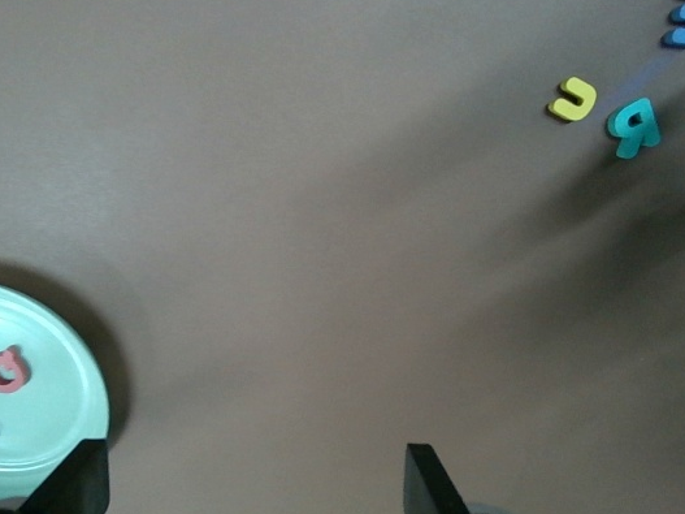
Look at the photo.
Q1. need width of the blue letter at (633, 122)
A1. around 2.8 cm

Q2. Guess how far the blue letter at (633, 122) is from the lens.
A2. around 34.0 cm

